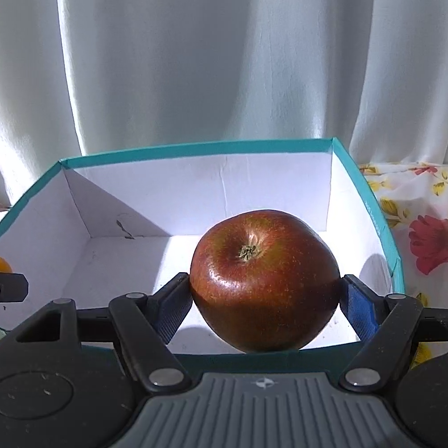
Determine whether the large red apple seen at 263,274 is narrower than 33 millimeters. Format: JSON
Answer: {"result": false}
